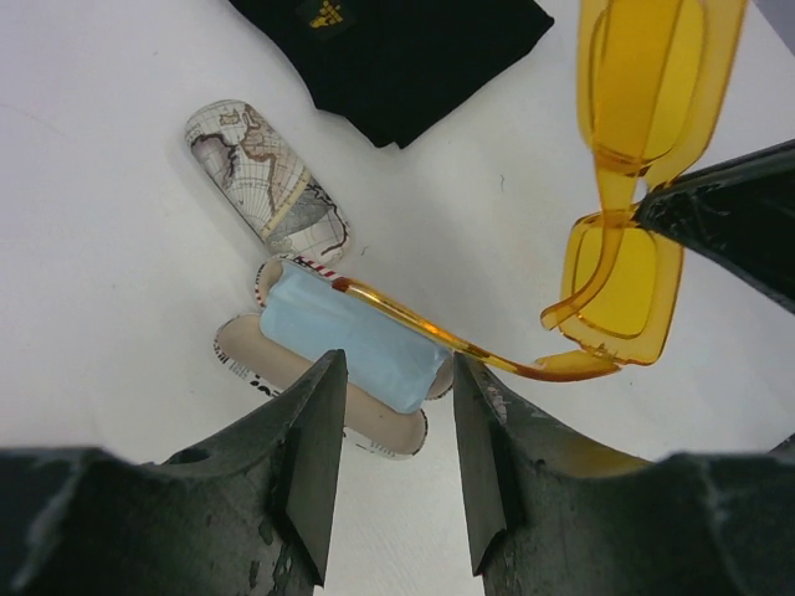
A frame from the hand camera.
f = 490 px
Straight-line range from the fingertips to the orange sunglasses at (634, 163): ten centimetres.
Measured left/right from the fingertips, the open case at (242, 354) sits ten centimetres left.
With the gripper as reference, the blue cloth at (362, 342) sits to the left.
